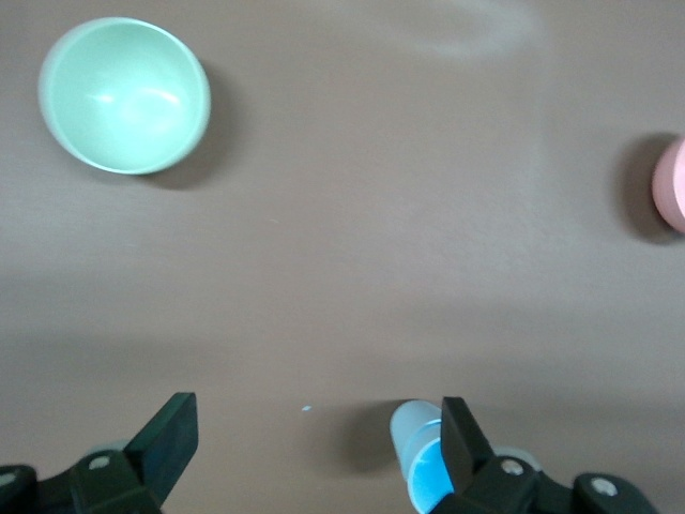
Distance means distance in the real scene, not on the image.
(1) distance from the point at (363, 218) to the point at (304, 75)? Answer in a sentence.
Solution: The vector from the point at (363, 218) to the point at (304, 75) has a length of 0.162 m.
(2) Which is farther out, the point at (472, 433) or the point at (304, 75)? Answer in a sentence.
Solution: Comparing the point at (472, 433) with the point at (304, 75), the object at greater depth is the point at (304, 75).
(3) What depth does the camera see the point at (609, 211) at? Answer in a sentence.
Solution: Along the camera's viewing axis, the point at (609, 211) is 0.483 m out.
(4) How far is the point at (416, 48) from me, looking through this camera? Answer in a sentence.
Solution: Seen from the camera, the point at (416, 48) lies at a depth of 0.448 m.
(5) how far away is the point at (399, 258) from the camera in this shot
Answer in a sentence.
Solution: The point at (399, 258) appears at a camera distance of 0.449 m.
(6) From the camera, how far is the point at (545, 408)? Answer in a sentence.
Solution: Relative to the camera, the point at (545, 408) sits at a depth of 0.476 m.
